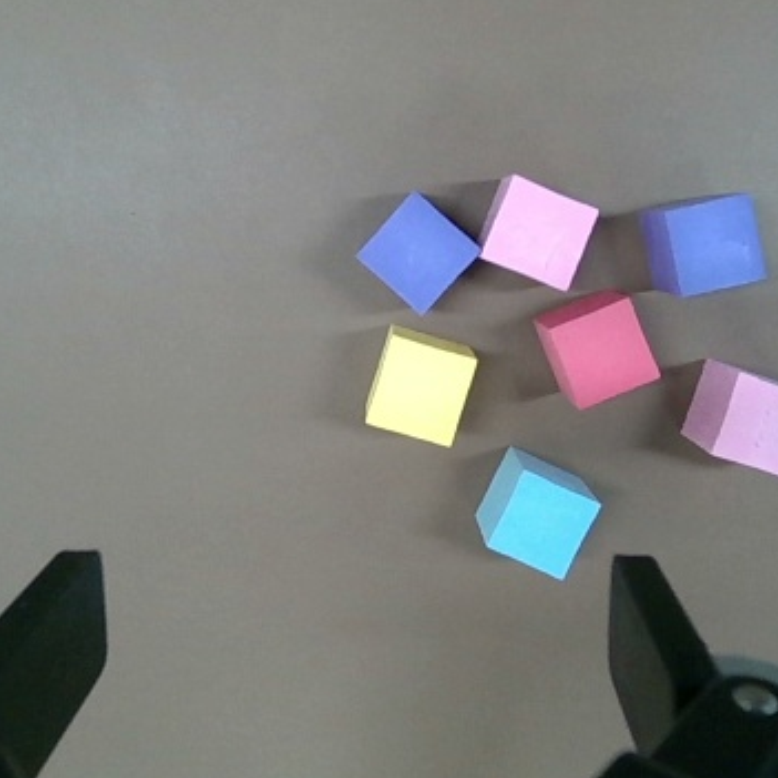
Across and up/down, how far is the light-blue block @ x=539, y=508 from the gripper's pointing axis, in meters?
Right: 0.097 m and down: 0.129 m
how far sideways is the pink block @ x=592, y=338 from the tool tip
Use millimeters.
Right: 132 mm
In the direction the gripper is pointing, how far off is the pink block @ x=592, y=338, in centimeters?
Around 41.6 cm
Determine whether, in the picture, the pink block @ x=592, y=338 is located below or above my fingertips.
Above
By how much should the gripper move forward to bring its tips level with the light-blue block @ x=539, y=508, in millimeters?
Around 408 mm
